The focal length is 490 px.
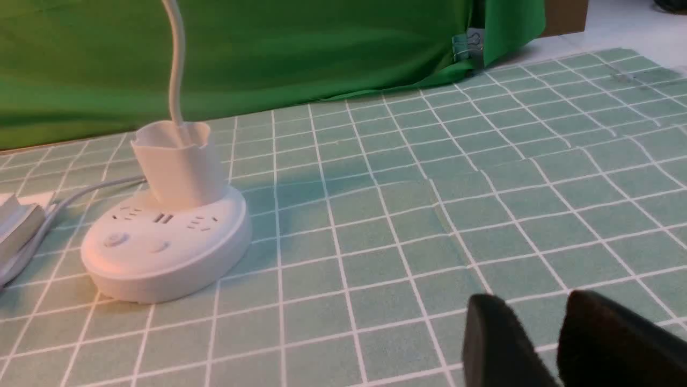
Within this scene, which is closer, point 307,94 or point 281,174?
point 281,174

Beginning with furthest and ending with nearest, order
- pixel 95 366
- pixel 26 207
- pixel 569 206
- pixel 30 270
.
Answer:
pixel 26 207, pixel 30 270, pixel 569 206, pixel 95 366

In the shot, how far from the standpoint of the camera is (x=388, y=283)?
346mm

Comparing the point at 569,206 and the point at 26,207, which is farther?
the point at 26,207

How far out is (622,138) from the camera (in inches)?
17.94

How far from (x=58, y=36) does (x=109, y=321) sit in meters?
0.379

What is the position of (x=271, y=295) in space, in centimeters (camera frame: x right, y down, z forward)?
(-5.2, 7.0, 35.2)

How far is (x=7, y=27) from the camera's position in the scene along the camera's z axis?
549mm

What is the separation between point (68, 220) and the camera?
0.469m

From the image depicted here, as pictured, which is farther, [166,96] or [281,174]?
[166,96]

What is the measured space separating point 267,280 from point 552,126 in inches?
12.77

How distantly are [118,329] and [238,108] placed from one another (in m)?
0.338

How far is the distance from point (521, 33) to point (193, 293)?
1.661 ft

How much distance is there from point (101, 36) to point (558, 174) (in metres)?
0.514

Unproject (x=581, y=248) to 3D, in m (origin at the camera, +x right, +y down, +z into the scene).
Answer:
(0.170, 0.035, 0.348)

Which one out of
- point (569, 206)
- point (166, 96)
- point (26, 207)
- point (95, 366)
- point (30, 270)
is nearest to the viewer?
point (95, 366)

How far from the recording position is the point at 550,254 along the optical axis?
348 millimetres

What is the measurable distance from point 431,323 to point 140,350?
0.193 metres

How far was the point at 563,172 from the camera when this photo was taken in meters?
0.425

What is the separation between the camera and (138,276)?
0.348 meters

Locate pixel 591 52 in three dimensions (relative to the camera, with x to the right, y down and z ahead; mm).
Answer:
(318, -188, 628)

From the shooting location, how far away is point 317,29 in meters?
0.577

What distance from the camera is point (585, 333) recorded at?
0.111 m
